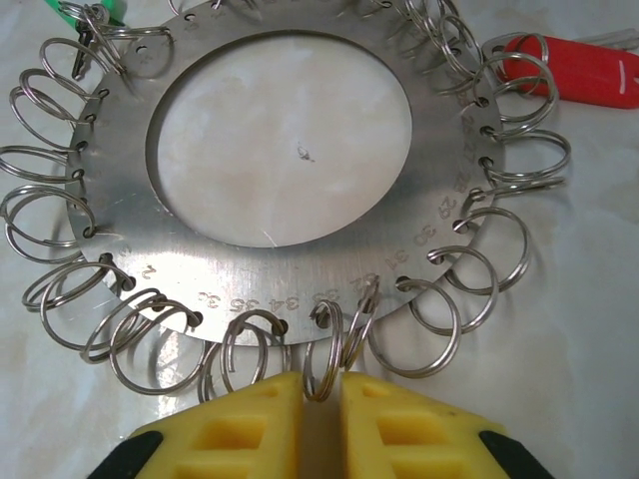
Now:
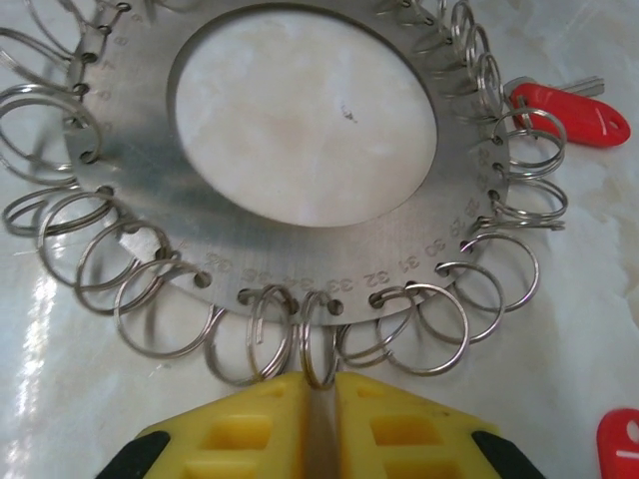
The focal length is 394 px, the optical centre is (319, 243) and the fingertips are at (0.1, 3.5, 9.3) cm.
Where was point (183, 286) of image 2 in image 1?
[178, 329]
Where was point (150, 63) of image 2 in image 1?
[131, 132]
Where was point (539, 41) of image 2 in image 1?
out of view
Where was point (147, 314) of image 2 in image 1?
[149, 359]
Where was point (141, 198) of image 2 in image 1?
[134, 257]
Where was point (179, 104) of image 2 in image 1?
[160, 162]
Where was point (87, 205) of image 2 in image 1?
[84, 273]
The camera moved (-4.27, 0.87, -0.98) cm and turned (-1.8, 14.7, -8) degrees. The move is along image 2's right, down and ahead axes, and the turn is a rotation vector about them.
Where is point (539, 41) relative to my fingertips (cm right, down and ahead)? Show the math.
In image 1: out of view, so can't triangulate
Depth: about 16.6 cm
Right of the camera: about 9.4 cm
Down from the camera: about -8.7 cm
Offset = (right, down, depth) - fingertips = (9.4, -8.7, 16.6) - (0.1, 3.5, 9.3) = (9.3, -12.2, 7.3) cm
Between the fingers? no
